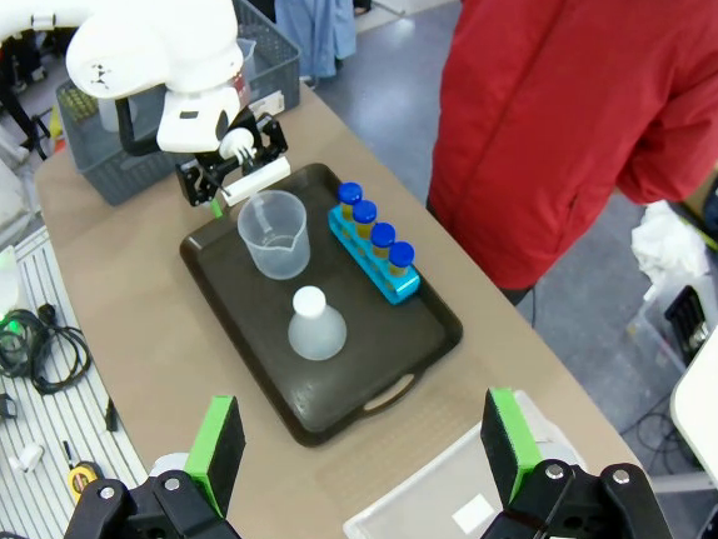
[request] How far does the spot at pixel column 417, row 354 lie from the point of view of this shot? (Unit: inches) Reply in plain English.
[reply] Maybe 25.5 inches.
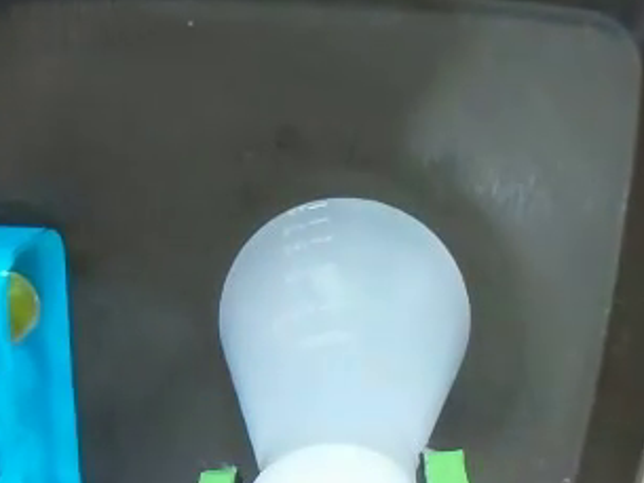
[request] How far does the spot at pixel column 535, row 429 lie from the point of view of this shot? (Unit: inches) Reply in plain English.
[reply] Maybe 11.7 inches.
